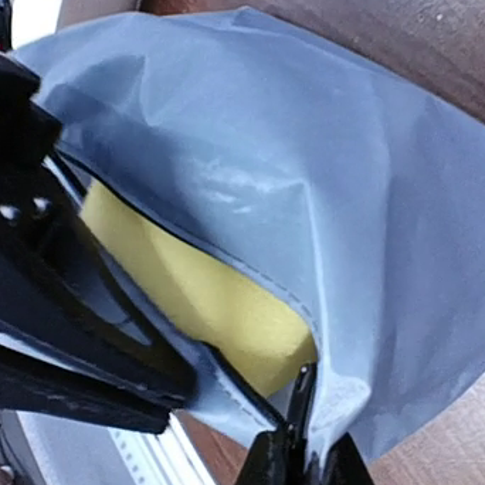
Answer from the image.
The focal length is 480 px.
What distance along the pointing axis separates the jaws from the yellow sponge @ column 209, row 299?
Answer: 3.6 cm.
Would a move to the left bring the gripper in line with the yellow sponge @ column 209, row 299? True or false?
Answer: True.
